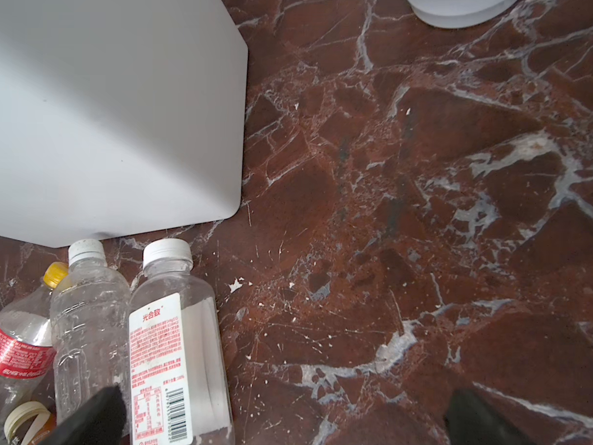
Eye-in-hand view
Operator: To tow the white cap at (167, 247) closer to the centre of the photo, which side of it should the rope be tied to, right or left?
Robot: right
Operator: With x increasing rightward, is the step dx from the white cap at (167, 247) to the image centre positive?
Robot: yes
